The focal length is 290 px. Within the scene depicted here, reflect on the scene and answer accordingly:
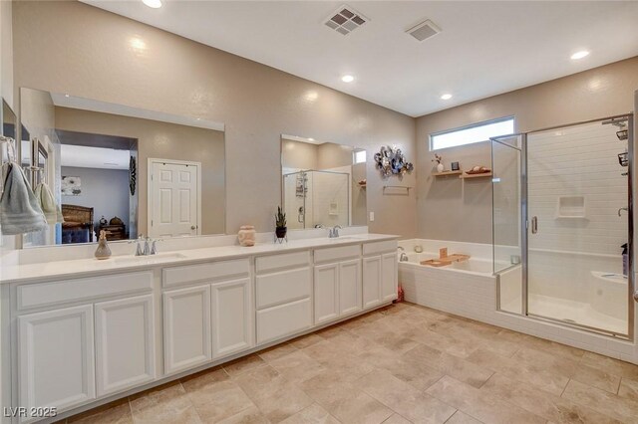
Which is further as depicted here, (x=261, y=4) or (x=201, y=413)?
(x=261, y=4)

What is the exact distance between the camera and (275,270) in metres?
2.54

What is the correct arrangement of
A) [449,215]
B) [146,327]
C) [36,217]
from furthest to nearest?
[449,215], [146,327], [36,217]

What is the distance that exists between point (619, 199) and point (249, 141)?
3864 mm

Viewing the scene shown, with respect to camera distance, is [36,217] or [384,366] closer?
[36,217]

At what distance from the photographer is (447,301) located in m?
3.47

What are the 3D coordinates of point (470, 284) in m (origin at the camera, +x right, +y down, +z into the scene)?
(1.70, 0.81, 3.28)

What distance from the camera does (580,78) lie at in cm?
329

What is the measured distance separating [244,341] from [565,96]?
4339mm

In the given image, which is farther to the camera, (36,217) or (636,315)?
(636,315)

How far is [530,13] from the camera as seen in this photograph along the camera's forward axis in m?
2.31

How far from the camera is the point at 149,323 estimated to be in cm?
191

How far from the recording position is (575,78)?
3318 millimetres

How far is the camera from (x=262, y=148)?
3.09 meters

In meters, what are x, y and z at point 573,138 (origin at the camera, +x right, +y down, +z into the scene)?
(2.89, -0.83, 3.32)

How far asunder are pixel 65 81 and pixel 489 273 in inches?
178

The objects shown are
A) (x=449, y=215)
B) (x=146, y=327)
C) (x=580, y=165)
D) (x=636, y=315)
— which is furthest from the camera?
(x=449, y=215)

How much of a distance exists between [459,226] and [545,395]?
2.73 m

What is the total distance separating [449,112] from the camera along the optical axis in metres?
4.47

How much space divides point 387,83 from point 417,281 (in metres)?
2.51

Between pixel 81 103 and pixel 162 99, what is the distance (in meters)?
0.56

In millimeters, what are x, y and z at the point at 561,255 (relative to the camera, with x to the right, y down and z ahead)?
(2905, 519, 3496)

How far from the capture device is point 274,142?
3180 mm
